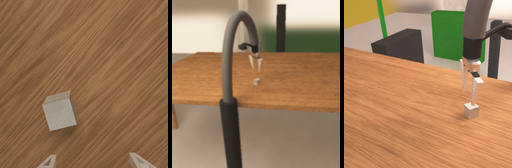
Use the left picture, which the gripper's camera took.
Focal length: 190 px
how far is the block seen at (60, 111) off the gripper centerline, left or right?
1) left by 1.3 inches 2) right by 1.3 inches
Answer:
1) left by 1.3 inches
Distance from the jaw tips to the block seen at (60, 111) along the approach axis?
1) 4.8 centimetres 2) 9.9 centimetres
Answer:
1) 4.8 centimetres
